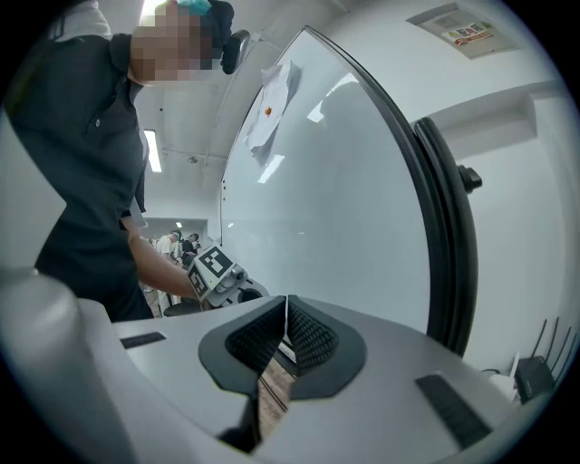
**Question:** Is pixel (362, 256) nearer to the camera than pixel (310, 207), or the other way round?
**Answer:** pixel (362, 256)

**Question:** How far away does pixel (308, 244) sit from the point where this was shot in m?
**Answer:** 0.221

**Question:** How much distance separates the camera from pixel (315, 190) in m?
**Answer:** 0.205

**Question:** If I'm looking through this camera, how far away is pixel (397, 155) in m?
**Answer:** 0.106

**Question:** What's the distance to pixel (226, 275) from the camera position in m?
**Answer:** 0.239

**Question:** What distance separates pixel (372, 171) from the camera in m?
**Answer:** 0.131

